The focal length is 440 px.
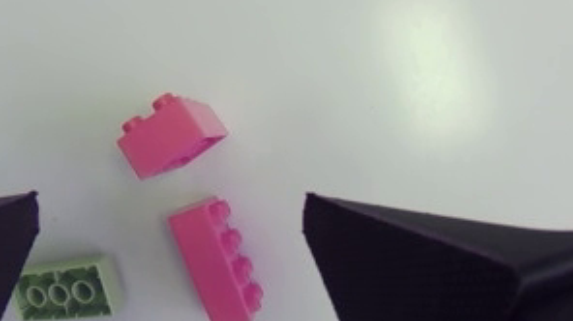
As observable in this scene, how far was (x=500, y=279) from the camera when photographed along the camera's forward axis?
0.184 feet

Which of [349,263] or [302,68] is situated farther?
[302,68]

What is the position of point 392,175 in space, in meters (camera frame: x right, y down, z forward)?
(0.053, 0.008, 0.217)

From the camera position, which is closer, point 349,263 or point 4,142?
point 349,263

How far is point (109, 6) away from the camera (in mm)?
205

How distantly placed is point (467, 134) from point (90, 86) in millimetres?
198

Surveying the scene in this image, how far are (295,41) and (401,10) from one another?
5.9 centimetres

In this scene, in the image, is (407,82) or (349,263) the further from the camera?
(407,82)

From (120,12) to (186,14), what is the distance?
0.04 meters

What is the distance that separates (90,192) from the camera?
211 mm

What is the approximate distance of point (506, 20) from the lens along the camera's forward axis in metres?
0.22

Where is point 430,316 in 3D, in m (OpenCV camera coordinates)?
(0.026, 0.027, 0.072)

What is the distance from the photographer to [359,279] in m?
0.10

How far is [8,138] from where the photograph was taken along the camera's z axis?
0.681ft

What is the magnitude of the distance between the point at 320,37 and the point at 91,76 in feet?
0.39

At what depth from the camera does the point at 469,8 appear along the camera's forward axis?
215 mm

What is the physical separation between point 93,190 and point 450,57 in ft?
0.65

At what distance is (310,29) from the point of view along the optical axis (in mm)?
211

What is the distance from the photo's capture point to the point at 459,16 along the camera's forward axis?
0.705ft

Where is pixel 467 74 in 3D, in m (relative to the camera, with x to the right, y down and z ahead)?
(0.097, -0.041, 0.217)
